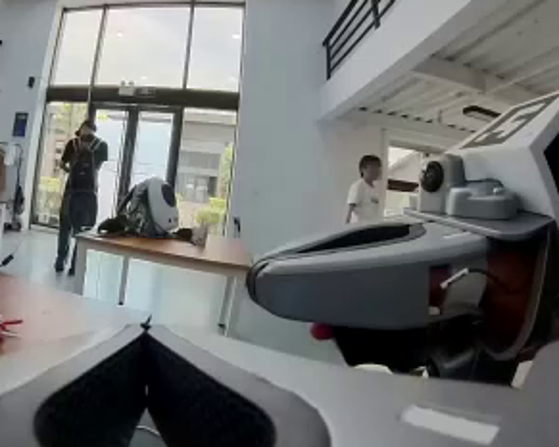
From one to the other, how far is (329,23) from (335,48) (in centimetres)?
60.9

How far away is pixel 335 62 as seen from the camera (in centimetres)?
387.2

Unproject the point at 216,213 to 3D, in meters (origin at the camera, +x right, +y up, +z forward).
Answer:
(-0.909, 0.134, 4.293)

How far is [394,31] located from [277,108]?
1998mm

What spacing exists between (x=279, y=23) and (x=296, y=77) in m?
0.867

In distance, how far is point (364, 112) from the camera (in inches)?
167.70

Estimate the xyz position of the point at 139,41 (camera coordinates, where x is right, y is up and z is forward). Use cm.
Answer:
(-197.3, 290.8, 366.3)

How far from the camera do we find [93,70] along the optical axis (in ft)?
11.553

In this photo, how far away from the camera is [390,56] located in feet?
7.872

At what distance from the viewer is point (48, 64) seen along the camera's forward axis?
3.171 m

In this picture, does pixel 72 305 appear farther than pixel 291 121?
No

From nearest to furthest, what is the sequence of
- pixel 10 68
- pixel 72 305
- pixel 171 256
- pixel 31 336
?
pixel 31 336
pixel 72 305
pixel 171 256
pixel 10 68

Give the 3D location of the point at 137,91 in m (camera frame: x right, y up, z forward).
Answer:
(-2.027, 2.046, 3.769)

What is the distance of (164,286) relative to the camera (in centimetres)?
290.7

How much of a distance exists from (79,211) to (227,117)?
2.642 meters

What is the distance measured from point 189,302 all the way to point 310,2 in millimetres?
4443

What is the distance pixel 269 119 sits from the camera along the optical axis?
399.8cm

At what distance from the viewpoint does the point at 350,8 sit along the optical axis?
10.075 ft

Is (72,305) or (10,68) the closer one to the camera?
(72,305)

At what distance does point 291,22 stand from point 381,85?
2.052m

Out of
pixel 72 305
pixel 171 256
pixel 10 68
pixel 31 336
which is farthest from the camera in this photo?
pixel 10 68

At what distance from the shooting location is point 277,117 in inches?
158.00

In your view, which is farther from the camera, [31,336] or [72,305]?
[72,305]
